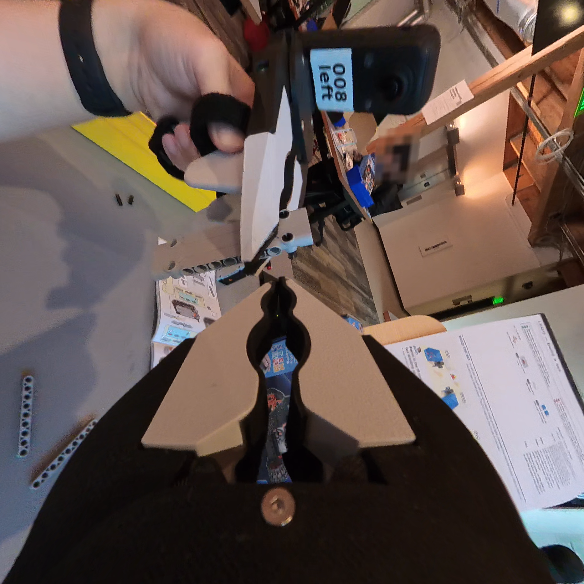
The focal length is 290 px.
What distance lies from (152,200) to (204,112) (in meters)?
0.392

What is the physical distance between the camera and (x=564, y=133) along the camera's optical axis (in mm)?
3624

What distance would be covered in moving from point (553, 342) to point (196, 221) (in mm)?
727

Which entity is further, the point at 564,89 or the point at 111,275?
the point at 564,89

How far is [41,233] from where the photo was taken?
0.326 metres

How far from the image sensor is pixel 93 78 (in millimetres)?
203

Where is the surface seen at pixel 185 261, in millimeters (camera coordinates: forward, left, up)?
(152, 57, 16)

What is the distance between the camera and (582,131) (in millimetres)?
3632

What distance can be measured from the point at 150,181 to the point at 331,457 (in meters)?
0.559

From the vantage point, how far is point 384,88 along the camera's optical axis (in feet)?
0.653

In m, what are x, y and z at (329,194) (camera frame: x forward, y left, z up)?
(2.758, -0.342, 0.899)

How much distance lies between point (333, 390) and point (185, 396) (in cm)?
3.9

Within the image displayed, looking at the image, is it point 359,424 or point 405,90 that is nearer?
point 359,424

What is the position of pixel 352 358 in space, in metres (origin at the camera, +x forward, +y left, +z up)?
(0.086, -0.018, -0.020)

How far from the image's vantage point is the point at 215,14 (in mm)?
3188

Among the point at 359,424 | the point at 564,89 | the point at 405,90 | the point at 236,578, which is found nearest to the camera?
the point at 236,578

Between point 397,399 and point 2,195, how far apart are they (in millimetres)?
436

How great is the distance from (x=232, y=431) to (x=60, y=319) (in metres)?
0.345

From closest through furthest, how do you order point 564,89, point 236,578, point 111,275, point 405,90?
1. point 236,578
2. point 405,90
3. point 111,275
4. point 564,89

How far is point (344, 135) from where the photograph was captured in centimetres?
264.9

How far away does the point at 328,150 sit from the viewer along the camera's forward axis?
2.510m

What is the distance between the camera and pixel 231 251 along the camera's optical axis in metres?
0.149
